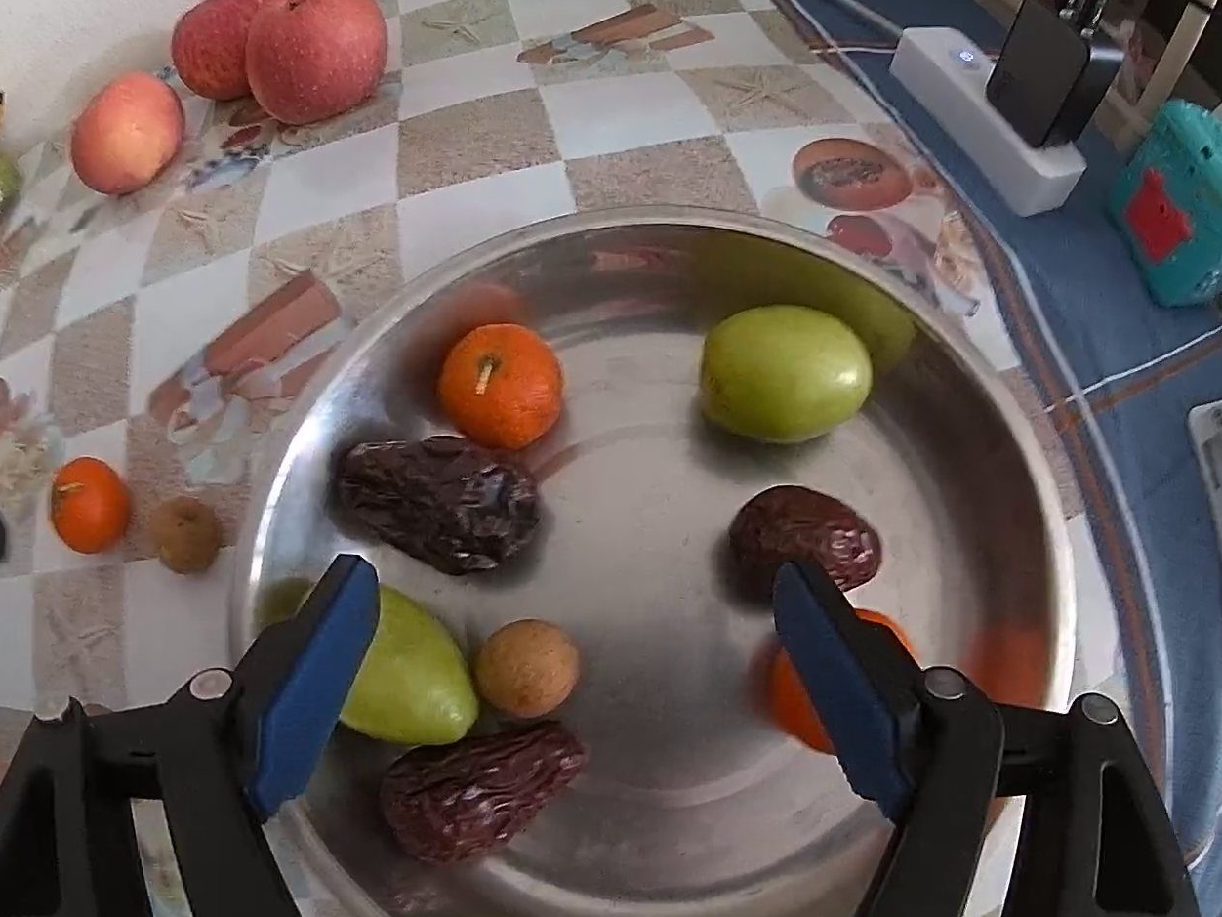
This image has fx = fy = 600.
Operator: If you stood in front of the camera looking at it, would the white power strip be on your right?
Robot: no
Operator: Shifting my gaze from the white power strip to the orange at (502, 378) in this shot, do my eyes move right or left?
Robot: left
